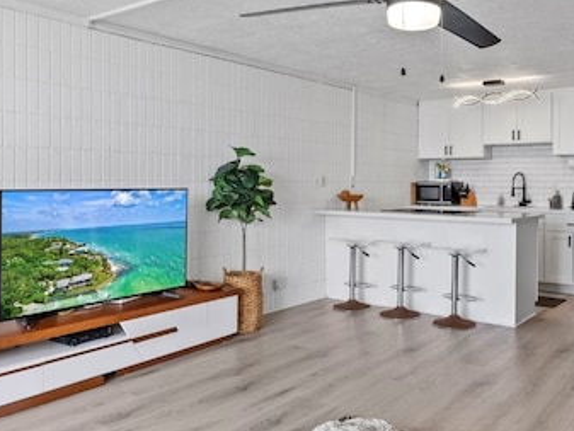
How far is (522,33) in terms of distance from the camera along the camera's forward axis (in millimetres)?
3959

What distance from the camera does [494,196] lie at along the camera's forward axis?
283 inches

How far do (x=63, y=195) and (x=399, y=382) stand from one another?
95.0 inches

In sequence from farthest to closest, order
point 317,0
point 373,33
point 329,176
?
point 329,176 → point 373,33 → point 317,0

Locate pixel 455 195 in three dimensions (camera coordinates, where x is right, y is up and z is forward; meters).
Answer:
(2.23, 0.27, 7.26)

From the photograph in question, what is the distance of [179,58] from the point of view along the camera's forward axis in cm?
475

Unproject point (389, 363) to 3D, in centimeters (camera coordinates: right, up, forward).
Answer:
(72, -103, 393)

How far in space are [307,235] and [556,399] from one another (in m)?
3.21

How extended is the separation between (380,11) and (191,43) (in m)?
1.77

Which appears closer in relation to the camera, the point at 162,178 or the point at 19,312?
the point at 19,312

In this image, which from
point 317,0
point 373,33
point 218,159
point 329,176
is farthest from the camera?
point 329,176

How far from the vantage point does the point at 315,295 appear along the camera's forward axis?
6.08 m

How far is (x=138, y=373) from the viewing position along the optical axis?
393cm

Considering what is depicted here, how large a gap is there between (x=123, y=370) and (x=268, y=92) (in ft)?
9.31

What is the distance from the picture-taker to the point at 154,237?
4254 millimetres

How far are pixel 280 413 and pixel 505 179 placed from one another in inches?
201

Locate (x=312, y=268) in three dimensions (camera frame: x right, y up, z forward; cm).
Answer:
(29, -56, 603)

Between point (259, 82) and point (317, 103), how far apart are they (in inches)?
33.5

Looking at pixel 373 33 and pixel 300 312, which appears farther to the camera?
pixel 300 312

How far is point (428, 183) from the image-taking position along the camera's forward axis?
24.4ft

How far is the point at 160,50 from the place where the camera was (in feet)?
15.1

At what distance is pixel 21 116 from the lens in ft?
12.6

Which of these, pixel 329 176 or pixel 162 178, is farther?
pixel 329 176
